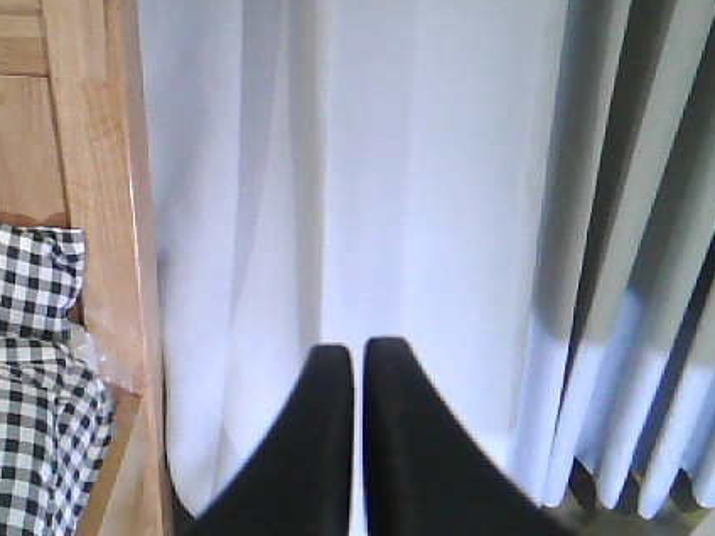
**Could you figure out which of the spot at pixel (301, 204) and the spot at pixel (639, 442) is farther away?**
The spot at pixel (639, 442) is more distant.

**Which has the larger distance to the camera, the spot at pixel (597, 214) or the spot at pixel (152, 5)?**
The spot at pixel (597, 214) is further away.

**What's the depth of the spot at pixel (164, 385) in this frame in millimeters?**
Estimated at 935 millimeters.

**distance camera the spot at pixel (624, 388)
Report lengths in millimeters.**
Somewhere near 1173 millimeters.

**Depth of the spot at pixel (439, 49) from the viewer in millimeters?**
788 millimeters, roughly.

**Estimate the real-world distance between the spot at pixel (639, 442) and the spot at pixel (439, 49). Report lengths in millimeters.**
Roughly 717 millimeters in a straight line.

